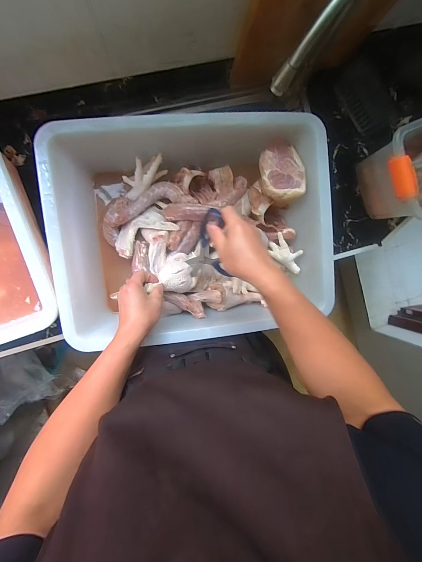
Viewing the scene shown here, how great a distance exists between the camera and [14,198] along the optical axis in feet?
1.39

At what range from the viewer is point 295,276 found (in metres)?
0.58

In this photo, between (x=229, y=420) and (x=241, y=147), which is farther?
(x=241, y=147)

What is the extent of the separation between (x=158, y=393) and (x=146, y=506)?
11.4cm

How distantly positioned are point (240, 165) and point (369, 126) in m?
0.36

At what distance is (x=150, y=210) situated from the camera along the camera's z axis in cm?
56.6

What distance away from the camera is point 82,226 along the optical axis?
0.48 meters

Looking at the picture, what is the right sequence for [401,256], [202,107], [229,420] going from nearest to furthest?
[229,420] → [202,107] → [401,256]

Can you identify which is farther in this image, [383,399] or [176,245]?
[176,245]

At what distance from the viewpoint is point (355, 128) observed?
63.4 centimetres

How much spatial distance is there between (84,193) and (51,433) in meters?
0.38

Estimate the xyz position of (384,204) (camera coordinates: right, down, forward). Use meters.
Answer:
(0.397, -0.174, 0.593)

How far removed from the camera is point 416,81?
0.62 metres

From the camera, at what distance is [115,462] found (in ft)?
0.74

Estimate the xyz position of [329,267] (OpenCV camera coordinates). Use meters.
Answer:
(0.225, -0.026, 0.492)

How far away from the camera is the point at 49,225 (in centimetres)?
43.1

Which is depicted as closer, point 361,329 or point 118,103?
point 118,103

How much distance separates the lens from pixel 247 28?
443 mm

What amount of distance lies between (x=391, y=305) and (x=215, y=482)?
145.9 cm

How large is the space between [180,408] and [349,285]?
134.6cm

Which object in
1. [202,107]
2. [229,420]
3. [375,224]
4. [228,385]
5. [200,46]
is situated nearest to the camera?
[229,420]

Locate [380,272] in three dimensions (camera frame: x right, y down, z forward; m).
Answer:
(0.861, -0.042, 1.317)

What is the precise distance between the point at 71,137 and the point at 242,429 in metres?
0.49
